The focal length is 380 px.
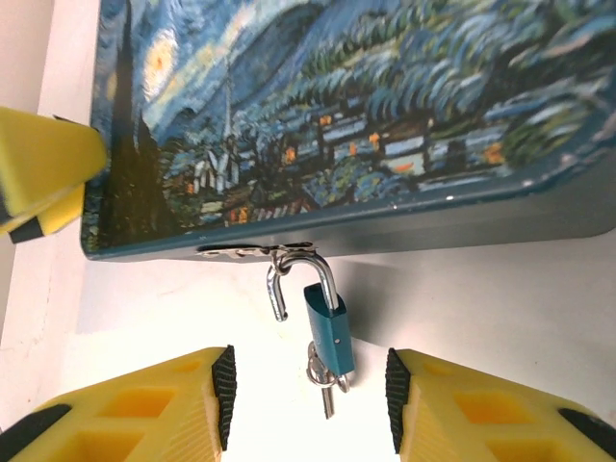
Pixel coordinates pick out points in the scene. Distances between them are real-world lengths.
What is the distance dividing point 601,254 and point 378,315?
0.071m

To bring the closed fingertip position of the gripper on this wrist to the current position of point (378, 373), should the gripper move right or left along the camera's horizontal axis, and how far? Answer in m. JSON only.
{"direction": "right", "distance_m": 0.025}

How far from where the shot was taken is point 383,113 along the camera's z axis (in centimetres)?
6.7

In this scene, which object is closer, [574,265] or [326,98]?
[326,98]

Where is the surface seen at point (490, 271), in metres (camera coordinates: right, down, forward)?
(0.057, 0.013, 0.116)

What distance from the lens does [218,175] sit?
0.095 m

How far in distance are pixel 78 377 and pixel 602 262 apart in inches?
15.39

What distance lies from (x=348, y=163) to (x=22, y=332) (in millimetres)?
577

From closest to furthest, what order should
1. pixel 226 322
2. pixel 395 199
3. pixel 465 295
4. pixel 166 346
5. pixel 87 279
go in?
pixel 395 199 → pixel 465 295 → pixel 226 322 → pixel 166 346 → pixel 87 279

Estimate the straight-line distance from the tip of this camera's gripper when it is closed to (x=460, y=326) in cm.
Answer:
5.5

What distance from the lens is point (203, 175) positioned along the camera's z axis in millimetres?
99

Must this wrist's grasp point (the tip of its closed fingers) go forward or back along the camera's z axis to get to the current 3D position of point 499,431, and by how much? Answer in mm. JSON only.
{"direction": "back", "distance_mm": 36}

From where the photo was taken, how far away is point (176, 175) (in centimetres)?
10.7

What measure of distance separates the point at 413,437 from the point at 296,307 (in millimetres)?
99

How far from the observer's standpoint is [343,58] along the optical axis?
0.074 m

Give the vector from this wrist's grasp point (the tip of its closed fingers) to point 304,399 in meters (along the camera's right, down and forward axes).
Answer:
(-0.002, 0.038, 0.066)

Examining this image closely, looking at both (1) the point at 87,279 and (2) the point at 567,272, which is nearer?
(2) the point at 567,272

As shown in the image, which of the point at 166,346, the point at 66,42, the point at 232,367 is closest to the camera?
the point at 232,367

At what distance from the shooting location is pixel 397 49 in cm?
6.7

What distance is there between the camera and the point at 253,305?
0.188m

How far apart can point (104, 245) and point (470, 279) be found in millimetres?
125

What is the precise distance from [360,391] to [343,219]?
0.096 meters

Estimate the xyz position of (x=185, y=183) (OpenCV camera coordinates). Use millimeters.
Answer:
(-33, -13, 104)

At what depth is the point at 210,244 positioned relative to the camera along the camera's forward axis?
0.320 ft

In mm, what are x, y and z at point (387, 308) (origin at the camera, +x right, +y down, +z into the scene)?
(30, 29, 138)

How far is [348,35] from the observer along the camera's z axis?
0.073 m

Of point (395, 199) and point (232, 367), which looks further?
point (232, 367)
